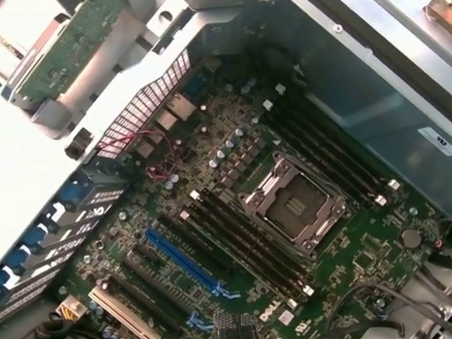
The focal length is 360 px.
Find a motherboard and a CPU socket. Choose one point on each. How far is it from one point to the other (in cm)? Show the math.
Motherboard: pixel (257, 212), depth ≈ 36.0 cm
CPU socket: pixel (301, 207), depth ≈ 36.3 cm
Difference across the image ≈ 4.6 cm
Depth difference = 36.3 − 36.0 = 0.3 cm
Total distance = √(difference across the image² + depth difference²) = √(4.6² + 0.3²) = 4.6 cm
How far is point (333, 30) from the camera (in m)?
0.21
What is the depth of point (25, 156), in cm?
38.1
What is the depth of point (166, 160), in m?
0.35
